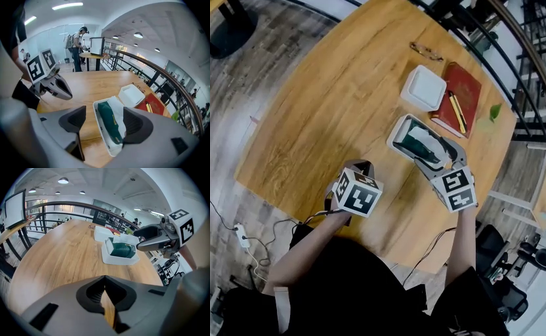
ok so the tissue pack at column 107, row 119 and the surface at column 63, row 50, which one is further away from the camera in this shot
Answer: surface at column 63, row 50
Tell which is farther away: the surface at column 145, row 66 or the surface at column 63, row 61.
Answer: surface at column 145, row 66
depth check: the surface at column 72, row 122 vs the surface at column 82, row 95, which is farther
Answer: surface at column 82, row 95
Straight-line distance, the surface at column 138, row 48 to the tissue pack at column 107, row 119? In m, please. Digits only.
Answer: 6.84
